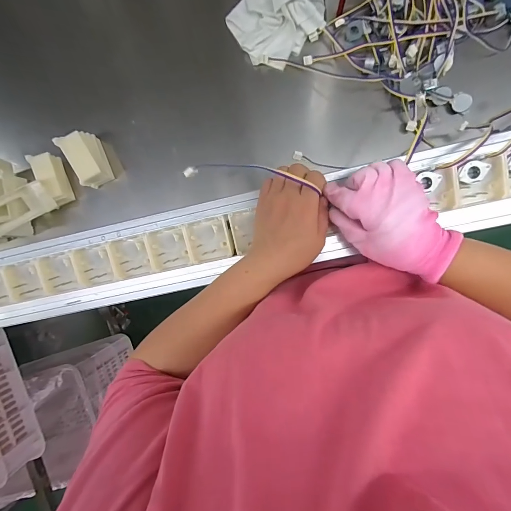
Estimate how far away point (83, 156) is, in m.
0.468
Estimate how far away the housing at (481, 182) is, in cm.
33.4
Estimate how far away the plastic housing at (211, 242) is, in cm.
37.2
